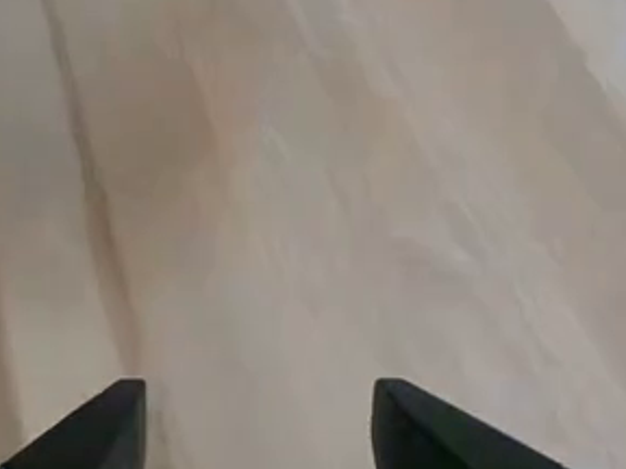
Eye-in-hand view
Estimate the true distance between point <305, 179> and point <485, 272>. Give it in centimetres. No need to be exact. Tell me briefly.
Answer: That's roughly 7 centimetres.
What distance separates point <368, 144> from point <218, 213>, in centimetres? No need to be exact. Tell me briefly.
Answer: Close to 6 centimetres.
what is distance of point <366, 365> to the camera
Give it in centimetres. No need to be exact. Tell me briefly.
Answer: It's 23 centimetres away.
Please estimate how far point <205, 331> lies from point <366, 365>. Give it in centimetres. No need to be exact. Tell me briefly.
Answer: 5 centimetres
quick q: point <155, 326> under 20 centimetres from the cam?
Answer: no
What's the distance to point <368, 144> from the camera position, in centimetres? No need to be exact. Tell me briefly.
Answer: Somewhere near 27 centimetres.
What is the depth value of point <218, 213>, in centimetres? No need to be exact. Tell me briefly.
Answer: Approximately 26 centimetres.
